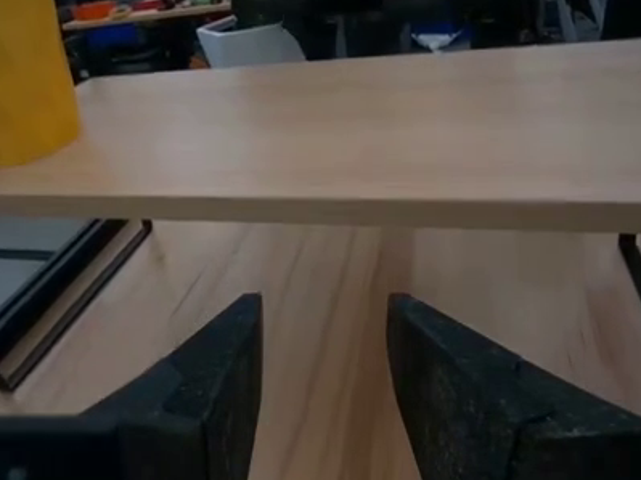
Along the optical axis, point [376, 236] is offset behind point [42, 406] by 4.3 inches.
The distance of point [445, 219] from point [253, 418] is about 4.4 inches.
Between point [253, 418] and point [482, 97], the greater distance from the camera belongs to point [482, 97].
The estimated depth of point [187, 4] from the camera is 95.7 inches.
